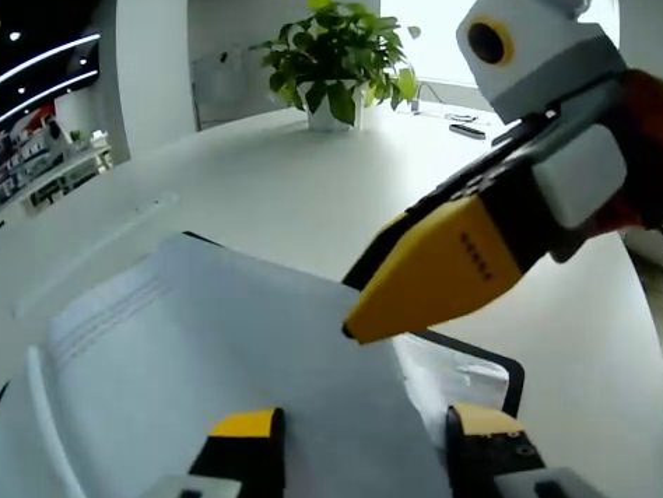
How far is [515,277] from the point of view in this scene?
0.06 metres

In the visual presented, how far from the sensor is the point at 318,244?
248 millimetres

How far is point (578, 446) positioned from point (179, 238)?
1.129 ft

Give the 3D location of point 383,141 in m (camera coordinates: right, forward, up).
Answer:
(0.100, 0.557, 0.216)

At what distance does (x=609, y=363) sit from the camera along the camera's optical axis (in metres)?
0.12

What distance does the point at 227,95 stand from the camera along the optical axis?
8.916ft

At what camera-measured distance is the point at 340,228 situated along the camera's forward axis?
26.7cm

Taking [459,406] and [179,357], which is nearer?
[459,406]

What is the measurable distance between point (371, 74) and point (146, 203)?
18.23 inches

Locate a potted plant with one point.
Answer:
(339, 60)

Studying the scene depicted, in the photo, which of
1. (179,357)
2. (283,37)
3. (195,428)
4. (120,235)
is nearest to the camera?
(195,428)

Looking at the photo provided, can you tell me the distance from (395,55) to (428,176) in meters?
0.39

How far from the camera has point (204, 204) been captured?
345 mm

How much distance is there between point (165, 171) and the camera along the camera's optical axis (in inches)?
20.70

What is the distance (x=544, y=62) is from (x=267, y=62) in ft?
2.35

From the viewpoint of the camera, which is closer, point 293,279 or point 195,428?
point 195,428

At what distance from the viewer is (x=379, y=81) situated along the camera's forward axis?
0.61 m

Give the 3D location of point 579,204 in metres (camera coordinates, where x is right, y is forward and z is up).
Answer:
(0.063, 0.055, 0.013)
